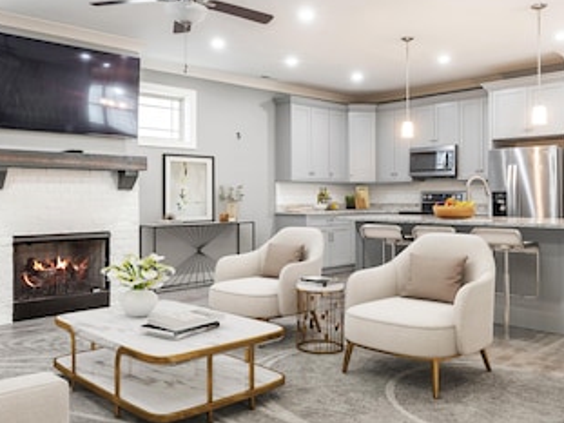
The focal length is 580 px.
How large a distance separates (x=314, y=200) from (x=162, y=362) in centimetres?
628

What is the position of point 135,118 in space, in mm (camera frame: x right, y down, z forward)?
(-1517, -957, 6096)

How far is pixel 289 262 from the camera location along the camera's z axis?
4.66m

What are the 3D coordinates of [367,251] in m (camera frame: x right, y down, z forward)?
(0.88, 0.41, 5.89)

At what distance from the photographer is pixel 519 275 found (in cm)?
484

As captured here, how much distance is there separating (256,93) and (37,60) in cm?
321

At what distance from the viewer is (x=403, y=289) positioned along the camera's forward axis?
12.8 feet

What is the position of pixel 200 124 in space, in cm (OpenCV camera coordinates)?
(-102, -109, 734)

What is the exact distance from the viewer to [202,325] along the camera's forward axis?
3.05 meters

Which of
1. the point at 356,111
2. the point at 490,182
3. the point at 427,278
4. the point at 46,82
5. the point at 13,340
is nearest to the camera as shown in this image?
the point at 427,278

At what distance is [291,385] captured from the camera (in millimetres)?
3341

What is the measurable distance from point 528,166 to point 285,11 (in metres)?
3.36

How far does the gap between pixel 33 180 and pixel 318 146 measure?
412cm

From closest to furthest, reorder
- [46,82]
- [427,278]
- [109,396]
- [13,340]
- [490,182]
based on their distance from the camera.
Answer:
[109,396], [427,278], [13,340], [46,82], [490,182]

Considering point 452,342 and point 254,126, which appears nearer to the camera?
point 452,342

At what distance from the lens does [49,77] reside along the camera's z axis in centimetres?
547

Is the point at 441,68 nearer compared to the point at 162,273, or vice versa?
the point at 162,273

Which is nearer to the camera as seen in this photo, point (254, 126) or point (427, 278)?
point (427, 278)

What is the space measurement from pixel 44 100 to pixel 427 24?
3590mm

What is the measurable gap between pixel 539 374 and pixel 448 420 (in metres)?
1.05

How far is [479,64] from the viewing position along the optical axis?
6868 millimetres

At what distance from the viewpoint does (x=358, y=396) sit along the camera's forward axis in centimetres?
314

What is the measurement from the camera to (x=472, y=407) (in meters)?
2.96
